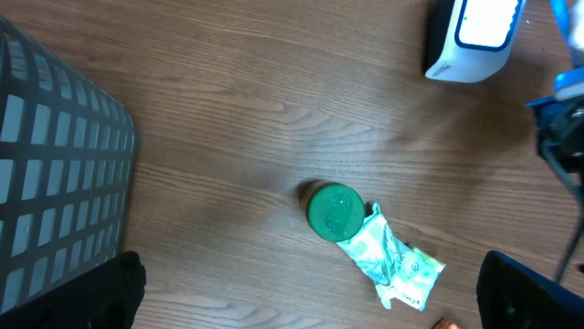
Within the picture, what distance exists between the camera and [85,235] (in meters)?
0.27

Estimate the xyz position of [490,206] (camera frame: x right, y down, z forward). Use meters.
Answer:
(0.293, 0.062, 0.437)

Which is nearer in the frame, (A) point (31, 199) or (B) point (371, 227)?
(A) point (31, 199)

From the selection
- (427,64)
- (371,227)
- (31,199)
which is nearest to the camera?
(31,199)

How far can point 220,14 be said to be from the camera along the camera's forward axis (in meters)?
0.41

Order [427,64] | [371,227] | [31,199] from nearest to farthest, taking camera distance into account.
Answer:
[31,199] < [371,227] < [427,64]

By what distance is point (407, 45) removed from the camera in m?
0.43

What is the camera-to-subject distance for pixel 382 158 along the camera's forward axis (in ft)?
1.40

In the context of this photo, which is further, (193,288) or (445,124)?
(445,124)

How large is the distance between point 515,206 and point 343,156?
272mm

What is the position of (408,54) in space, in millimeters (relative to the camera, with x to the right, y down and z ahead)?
(167, -161, 430)

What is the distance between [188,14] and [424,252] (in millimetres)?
475

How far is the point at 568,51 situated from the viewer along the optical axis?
44.9 centimetres

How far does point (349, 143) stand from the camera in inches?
16.60

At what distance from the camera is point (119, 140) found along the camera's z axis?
31.8 cm

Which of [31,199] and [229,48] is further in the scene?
[229,48]

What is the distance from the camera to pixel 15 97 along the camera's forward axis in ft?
0.56

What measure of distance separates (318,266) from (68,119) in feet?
1.10

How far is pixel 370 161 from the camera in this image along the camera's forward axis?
424 millimetres

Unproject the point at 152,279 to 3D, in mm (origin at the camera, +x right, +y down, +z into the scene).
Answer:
(-191, 155, 401)

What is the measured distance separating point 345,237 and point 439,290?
0.686ft

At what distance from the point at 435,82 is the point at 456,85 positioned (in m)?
0.03

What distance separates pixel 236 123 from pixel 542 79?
1.522 feet
